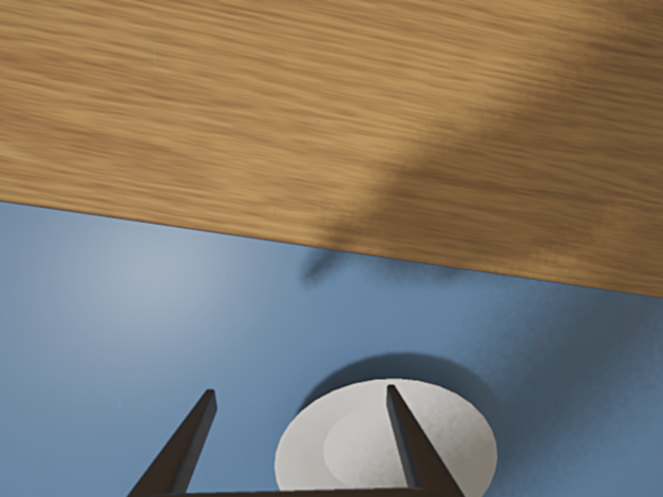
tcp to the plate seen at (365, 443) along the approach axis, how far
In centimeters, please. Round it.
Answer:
8 cm forward.
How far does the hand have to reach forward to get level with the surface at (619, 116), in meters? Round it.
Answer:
Approximately 0.07 m.
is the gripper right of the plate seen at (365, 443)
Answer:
no
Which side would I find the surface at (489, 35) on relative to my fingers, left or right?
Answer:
Right, I think.
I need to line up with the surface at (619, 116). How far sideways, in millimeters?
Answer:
It comes to 163 mm to the right.
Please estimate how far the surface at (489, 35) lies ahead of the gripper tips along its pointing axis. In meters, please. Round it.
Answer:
0.07 m or so.
